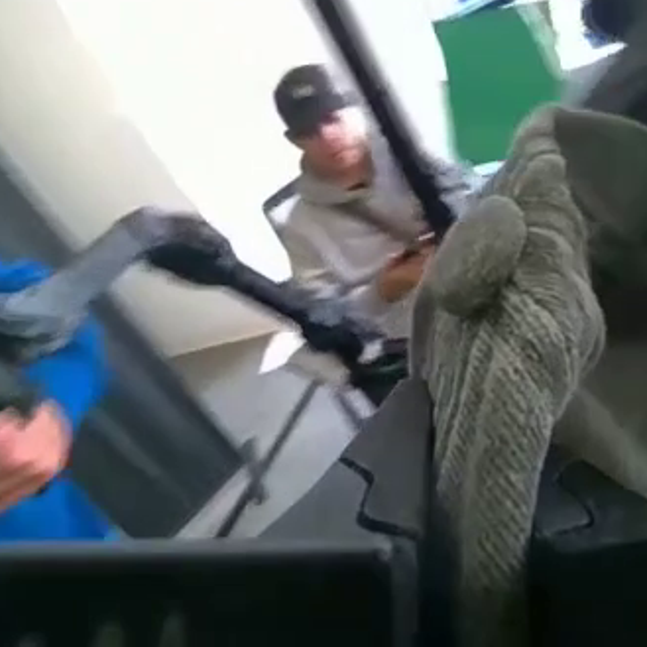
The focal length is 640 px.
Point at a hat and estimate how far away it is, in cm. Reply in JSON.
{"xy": [307, 95], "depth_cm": 132.5}
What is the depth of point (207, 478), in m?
2.49
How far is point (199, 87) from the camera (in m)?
2.65
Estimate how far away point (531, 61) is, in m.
2.76
